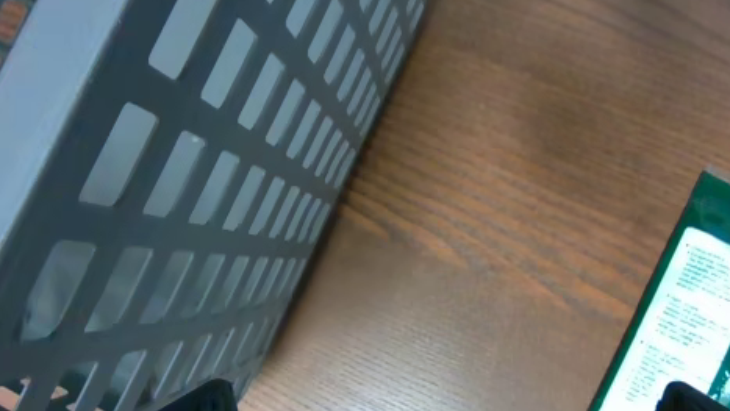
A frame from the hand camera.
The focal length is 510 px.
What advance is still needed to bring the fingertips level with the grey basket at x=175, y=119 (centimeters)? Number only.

6.2

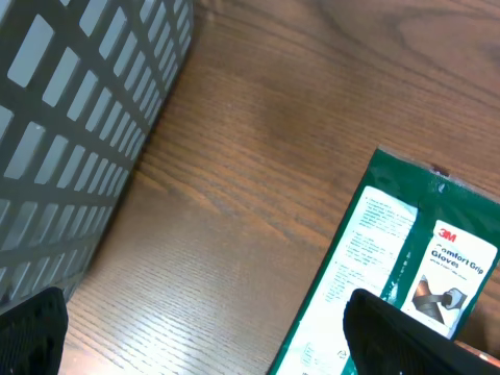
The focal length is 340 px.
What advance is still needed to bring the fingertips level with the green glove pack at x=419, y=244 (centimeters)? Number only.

18.4

